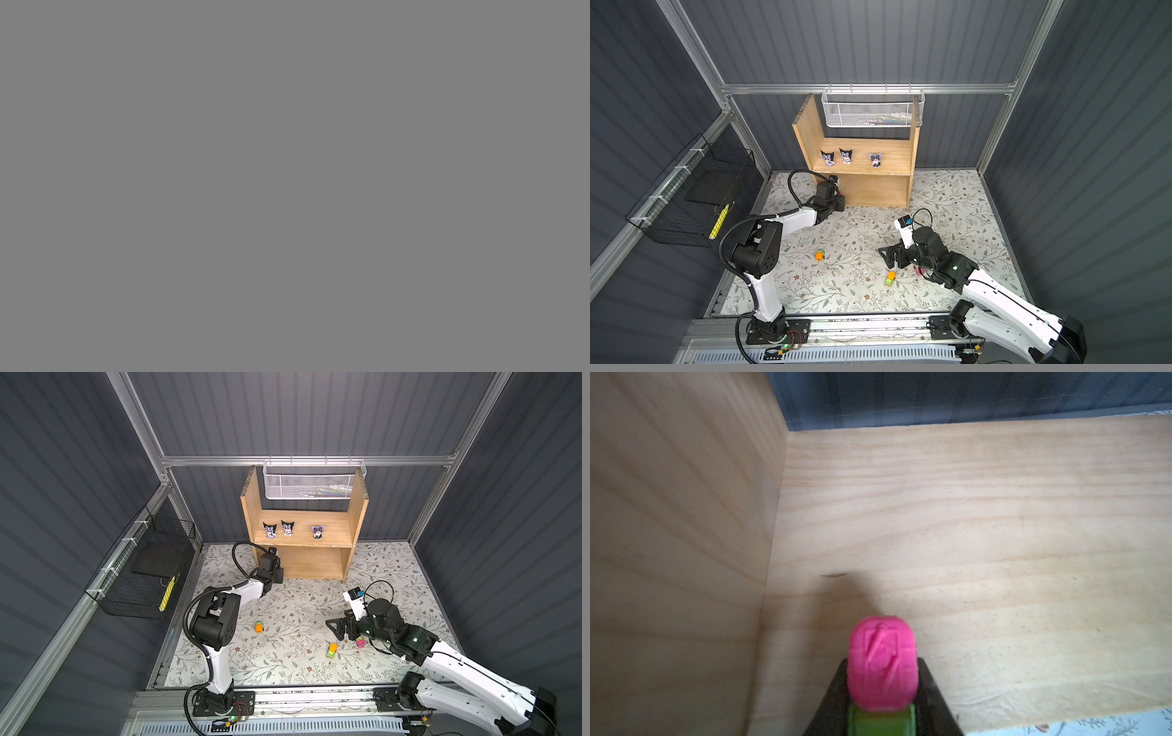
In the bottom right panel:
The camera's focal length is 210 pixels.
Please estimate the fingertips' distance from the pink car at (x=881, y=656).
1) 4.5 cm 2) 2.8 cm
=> 2
